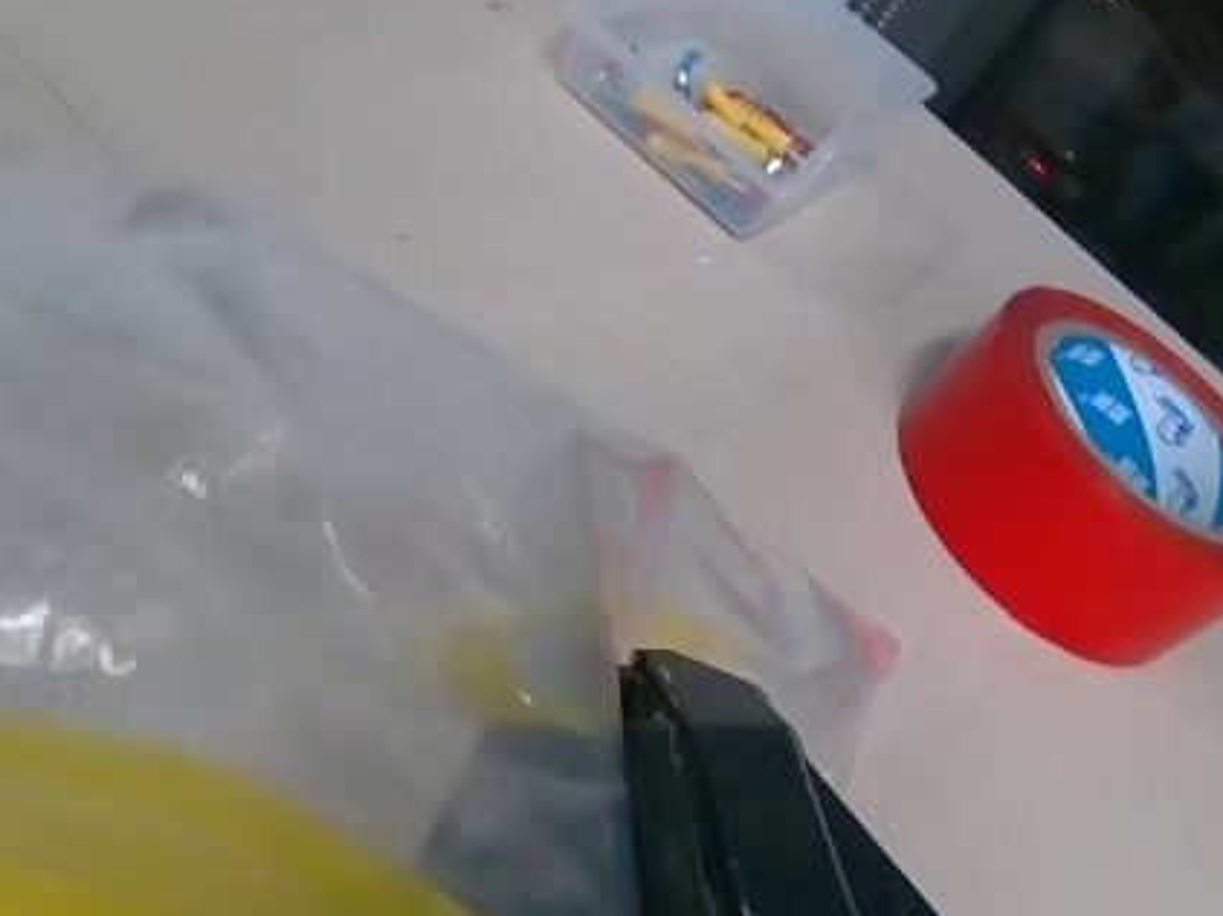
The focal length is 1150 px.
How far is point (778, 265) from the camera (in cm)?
37.8
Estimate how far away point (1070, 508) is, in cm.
29.9
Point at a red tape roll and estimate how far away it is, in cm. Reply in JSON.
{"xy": [1102, 473], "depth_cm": 29.4}
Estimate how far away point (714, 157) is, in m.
0.368
